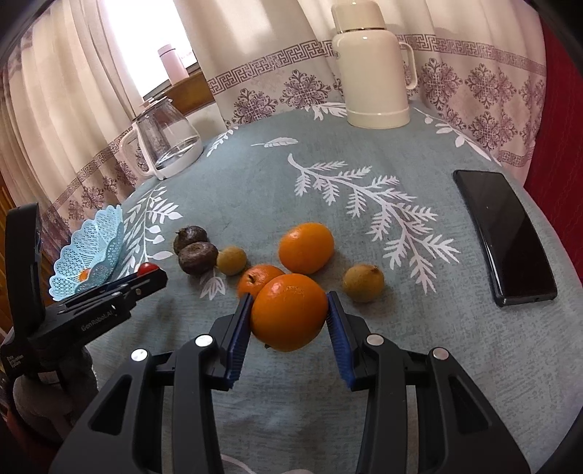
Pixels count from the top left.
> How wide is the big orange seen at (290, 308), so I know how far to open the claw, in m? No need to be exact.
0.03
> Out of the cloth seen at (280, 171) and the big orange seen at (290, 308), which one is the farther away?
cloth
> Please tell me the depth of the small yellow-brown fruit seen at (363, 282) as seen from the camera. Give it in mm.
138
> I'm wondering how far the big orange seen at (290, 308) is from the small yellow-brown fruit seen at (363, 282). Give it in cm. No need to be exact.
6
